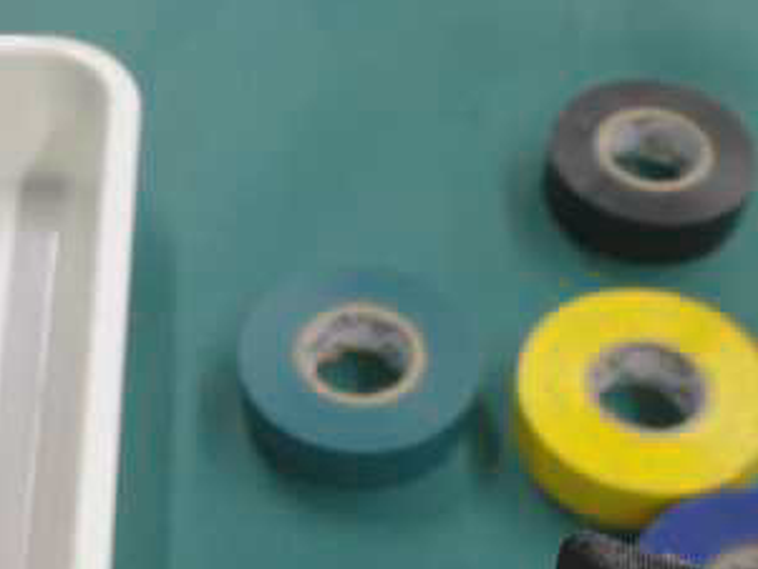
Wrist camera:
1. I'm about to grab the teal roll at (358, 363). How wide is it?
6.8 cm
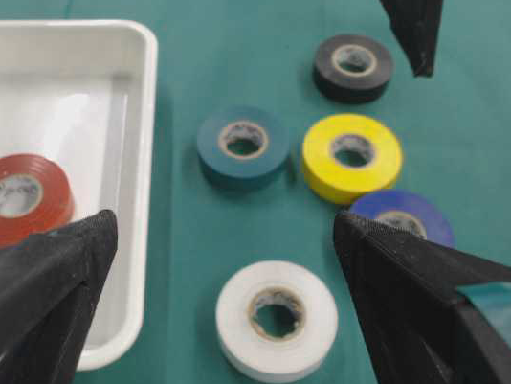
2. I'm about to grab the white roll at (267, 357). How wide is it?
7.5 cm
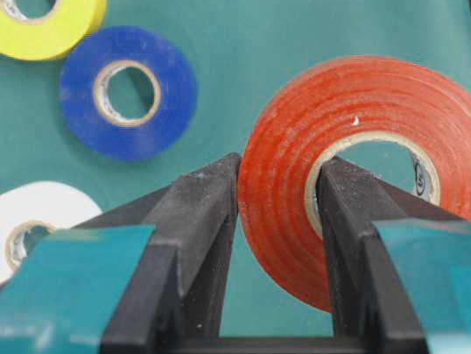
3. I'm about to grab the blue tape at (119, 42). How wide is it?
7.6 cm
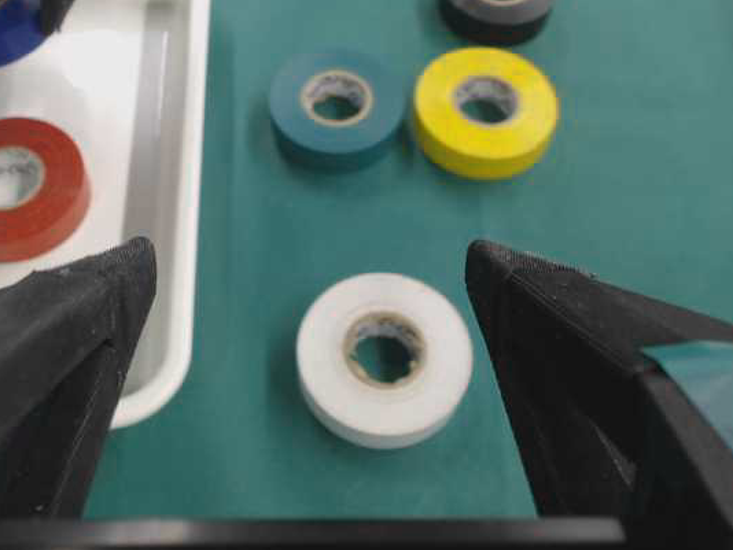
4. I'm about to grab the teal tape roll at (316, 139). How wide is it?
7.0 cm
